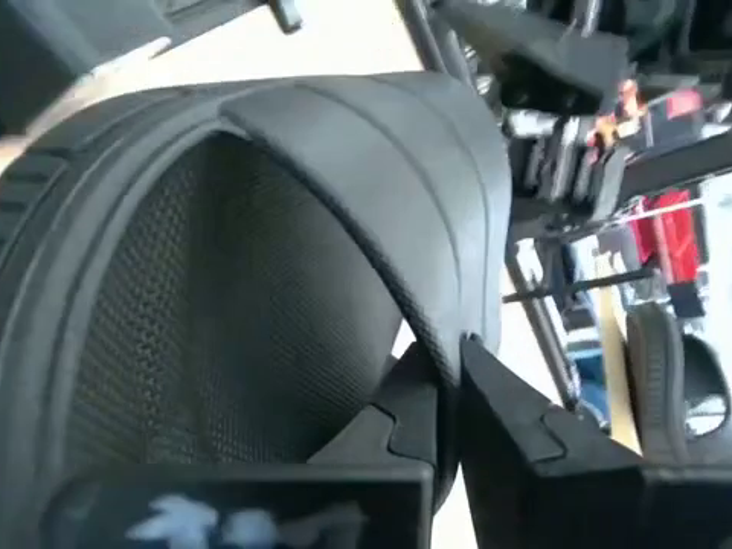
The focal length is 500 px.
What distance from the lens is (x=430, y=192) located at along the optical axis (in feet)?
0.32

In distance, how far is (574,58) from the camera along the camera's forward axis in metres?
0.18

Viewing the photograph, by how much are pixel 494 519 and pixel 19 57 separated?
0.15m

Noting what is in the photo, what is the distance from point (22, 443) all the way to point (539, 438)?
62 mm

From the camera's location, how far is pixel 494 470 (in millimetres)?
69

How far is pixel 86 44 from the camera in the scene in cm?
13.6

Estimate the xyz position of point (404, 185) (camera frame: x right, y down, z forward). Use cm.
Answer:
(0.7, -1.7, 9.1)

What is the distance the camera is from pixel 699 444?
290 mm

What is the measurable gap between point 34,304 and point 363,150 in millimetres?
54

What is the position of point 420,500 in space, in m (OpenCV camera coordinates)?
(0.004, 0.016, 0.035)

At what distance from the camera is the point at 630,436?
1.005ft

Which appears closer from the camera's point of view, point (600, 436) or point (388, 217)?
point (600, 436)

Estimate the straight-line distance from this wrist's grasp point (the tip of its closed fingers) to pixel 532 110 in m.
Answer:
0.14

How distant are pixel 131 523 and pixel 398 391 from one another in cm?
4.6

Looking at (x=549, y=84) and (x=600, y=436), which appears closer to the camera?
(x=600, y=436)

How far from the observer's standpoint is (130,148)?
0.248ft

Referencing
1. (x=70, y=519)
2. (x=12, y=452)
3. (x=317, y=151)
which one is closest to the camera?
(x=70, y=519)

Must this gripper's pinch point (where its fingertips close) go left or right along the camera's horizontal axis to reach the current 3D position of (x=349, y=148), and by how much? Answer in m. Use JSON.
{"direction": "left", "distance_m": 0.020}

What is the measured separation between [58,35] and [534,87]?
6.26 inches

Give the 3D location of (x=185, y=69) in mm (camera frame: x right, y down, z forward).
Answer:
(-86, -98, 240)

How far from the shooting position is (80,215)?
0.226 feet

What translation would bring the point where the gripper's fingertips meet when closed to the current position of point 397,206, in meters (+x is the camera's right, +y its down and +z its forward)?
(-0.011, -0.031, -0.021)

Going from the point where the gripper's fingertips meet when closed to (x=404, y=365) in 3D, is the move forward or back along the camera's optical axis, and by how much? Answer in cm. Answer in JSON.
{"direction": "back", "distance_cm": 2.0}

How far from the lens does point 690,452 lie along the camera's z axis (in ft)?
0.95

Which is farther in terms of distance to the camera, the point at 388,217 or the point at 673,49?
the point at 673,49

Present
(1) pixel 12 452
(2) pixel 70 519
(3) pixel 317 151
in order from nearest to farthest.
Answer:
(2) pixel 70 519
(1) pixel 12 452
(3) pixel 317 151
